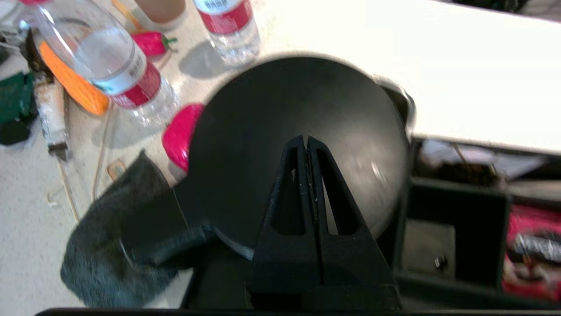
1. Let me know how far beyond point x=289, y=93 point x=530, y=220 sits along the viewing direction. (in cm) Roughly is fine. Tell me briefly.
By about 9 centimeters.
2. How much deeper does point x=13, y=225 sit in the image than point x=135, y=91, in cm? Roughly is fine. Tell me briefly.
Depth difference is 6 centimeters.
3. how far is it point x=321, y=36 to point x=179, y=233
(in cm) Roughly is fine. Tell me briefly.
Approximately 35 centimeters.
